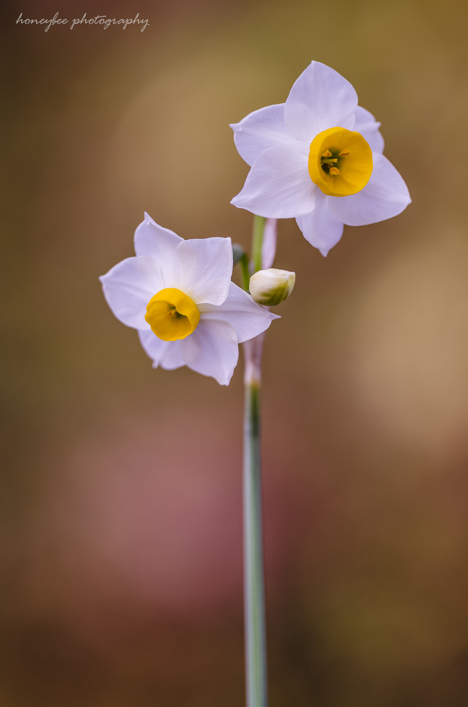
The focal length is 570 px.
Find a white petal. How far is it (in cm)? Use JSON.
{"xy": [279, 185], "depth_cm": 11.8}
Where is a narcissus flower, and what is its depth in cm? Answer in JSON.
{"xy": [318, 160], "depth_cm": 11.8}
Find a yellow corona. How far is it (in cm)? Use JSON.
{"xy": [340, 162], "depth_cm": 12.2}
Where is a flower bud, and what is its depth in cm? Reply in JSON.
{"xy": [271, 286], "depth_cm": 11.4}
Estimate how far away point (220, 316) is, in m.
0.122
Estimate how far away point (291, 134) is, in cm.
12.1
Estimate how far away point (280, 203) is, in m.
0.118
